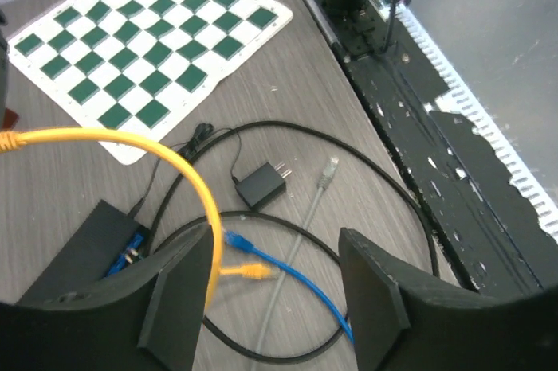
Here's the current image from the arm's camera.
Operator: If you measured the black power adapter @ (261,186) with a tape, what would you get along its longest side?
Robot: 2.1 inches
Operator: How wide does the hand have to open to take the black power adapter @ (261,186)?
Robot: 1.5 inches
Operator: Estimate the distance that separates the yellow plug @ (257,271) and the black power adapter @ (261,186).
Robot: 3.7 inches
